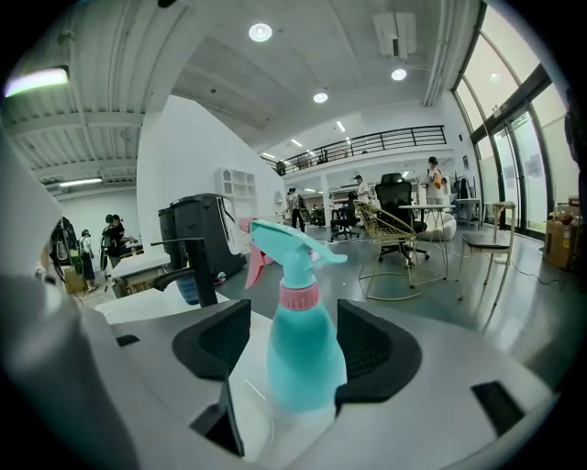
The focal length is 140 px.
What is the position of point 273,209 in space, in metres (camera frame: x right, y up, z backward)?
(-0.552, 0.698, -4.098)

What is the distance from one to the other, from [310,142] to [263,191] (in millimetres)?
3916

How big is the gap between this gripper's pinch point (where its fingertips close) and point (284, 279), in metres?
0.019

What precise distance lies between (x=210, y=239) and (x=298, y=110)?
6004 mm

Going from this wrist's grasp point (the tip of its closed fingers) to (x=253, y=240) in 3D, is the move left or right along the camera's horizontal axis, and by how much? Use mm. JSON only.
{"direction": "left", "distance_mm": 25}

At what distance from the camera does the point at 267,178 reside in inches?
155.10

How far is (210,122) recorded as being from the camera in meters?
2.358

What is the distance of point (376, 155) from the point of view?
13.371ft

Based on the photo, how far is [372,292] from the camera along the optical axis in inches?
39.04

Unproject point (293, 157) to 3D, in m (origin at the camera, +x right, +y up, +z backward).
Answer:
(0.087, 3.624, -6.154)

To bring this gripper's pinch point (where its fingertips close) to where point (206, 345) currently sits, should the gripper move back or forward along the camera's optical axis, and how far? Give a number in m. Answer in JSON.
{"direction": "back", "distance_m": 0.059}

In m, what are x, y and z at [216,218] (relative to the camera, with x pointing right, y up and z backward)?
(-0.880, 0.175, -1.500)

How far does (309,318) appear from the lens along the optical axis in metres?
0.094

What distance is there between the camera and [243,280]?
5.231 ft

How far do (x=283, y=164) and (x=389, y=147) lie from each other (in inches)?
184.24

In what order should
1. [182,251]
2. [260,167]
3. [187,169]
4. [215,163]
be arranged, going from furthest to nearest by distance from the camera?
[260,167], [215,163], [187,169], [182,251]

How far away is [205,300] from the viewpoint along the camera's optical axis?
0.244 metres

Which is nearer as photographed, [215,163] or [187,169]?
[187,169]

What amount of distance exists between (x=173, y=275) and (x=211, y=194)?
1568 millimetres

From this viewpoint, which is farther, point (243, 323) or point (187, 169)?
point (187, 169)

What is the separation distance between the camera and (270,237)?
0.105 metres

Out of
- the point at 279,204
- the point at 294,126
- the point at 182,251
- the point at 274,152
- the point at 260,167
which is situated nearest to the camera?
the point at 182,251

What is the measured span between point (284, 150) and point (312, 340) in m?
7.484

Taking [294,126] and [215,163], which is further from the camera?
[294,126]

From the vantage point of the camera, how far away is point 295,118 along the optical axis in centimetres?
479.9

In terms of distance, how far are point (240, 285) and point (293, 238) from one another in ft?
5.228

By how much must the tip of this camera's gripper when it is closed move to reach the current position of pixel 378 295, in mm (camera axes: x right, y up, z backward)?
(687, -437, -829)
